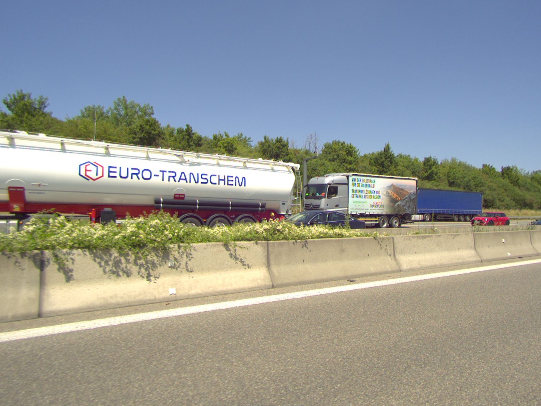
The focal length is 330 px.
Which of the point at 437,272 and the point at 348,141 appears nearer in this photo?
the point at 437,272

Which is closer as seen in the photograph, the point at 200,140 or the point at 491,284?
the point at 491,284

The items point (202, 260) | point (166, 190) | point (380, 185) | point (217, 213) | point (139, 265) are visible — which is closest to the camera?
point (139, 265)

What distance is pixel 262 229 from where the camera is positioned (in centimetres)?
634

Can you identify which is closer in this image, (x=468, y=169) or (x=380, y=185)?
(x=380, y=185)

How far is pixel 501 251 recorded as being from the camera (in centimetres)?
1038

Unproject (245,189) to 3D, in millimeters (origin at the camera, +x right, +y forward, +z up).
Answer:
(-1160, 15287, 590)

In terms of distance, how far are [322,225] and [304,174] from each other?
373 inches

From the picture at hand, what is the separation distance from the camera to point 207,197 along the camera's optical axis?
575 inches

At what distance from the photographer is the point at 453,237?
9409 mm

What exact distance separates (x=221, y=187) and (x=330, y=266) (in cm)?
871

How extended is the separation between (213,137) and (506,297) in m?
45.0

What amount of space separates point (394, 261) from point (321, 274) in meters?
2.25

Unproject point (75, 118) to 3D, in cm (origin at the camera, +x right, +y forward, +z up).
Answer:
(-2317, 3956, 967)

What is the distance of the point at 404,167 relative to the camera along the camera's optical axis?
2356 inches

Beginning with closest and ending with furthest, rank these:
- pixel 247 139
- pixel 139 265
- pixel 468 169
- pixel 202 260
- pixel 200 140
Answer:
pixel 139 265 → pixel 202 260 → pixel 200 140 → pixel 247 139 → pixel 468 169

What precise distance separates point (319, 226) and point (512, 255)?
702cm

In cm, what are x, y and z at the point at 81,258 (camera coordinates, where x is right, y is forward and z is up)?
(-266, 466, -75)

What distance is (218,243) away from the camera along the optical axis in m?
5.75

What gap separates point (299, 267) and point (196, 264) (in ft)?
6.58

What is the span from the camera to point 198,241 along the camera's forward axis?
5.65 m

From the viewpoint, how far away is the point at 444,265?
335 inches

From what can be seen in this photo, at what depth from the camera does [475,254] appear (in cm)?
962
